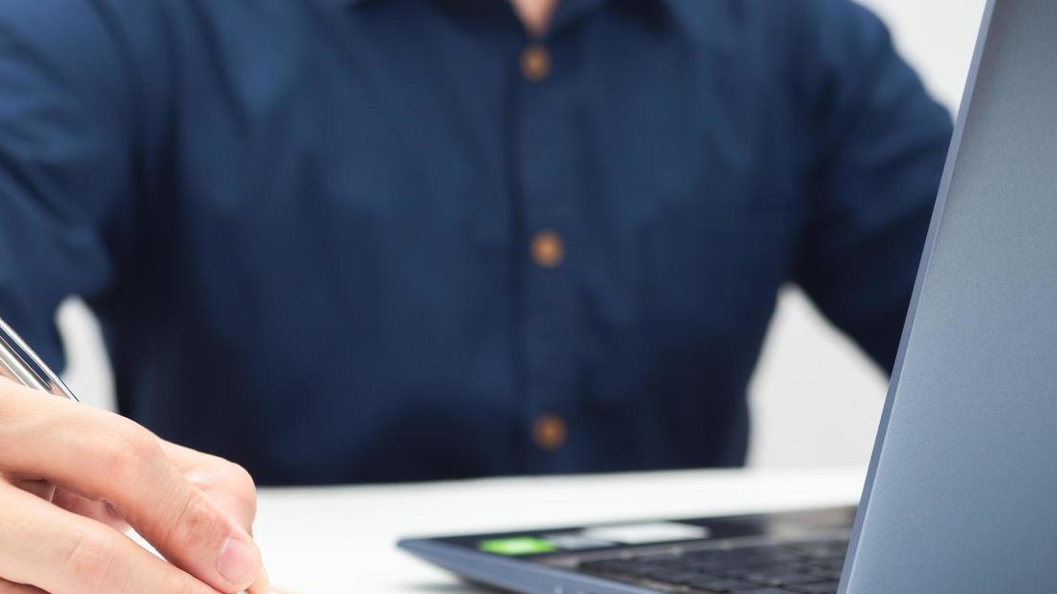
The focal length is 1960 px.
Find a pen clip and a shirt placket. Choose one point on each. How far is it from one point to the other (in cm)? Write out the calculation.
Pen clip: at (14, 344), depth ≈ 52.0 cm
Shirt placket: at (544, 258), depth ≈ 111.2 cm
Offset across the image ≈ 18.5 cm
Depth offset = 111.2 − 52.0 = 59.2 cm
Straight-line distance = √(offset across the image² + depth offset²) = √(18.5² + 59.2²) = 62.0 cm
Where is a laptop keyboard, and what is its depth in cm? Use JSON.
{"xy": [736, 574], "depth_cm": 59.4}
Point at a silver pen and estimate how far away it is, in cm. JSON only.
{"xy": [14, 366], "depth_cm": 51.1}
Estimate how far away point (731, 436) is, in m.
1.214
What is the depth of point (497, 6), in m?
1.123
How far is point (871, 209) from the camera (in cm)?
123.5
